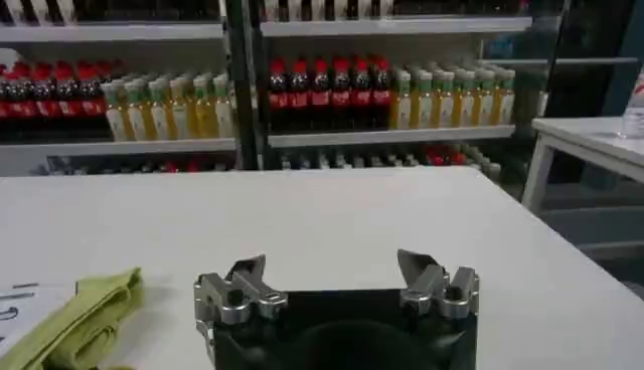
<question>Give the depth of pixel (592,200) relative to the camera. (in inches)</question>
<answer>About 82.6 inches.</answer>
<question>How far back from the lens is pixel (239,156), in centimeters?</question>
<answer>107.9 centimeters.</answer>
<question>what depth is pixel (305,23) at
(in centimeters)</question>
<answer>102.1 centimeters from the camera.</answer>
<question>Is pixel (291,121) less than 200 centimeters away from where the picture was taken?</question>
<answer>Yes.</answer>
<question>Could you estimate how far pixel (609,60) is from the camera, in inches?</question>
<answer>Estimated at 72.2 inches.</answer>
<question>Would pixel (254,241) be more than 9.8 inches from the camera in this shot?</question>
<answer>Yes.</answer>
